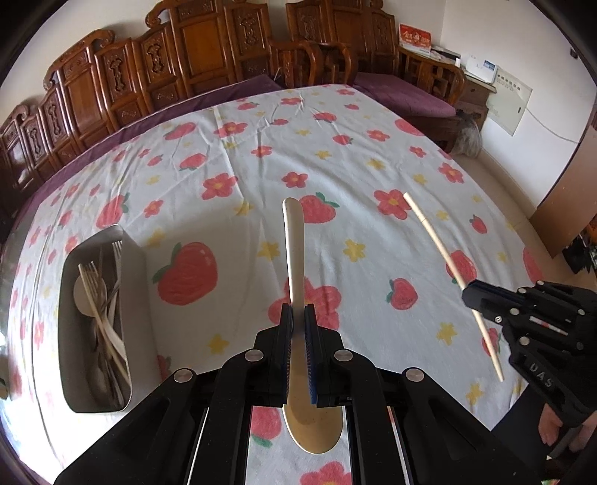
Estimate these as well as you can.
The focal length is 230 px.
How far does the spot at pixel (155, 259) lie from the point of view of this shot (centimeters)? 24.5
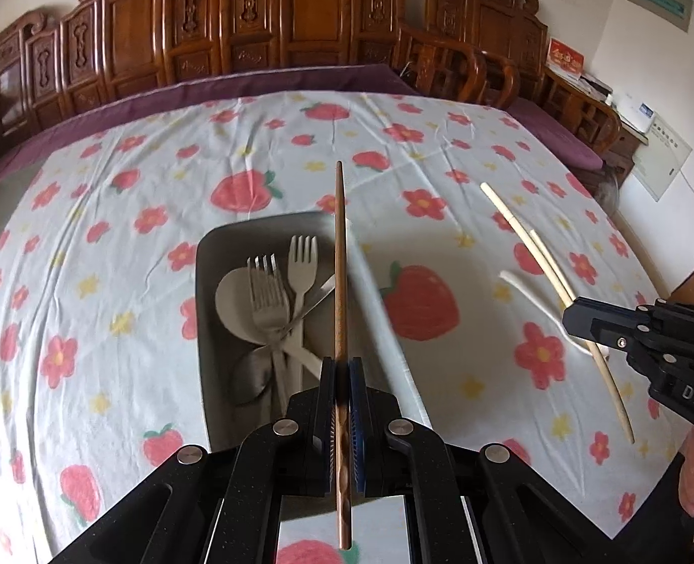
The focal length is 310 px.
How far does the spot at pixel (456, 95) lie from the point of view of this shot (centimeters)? 74.2
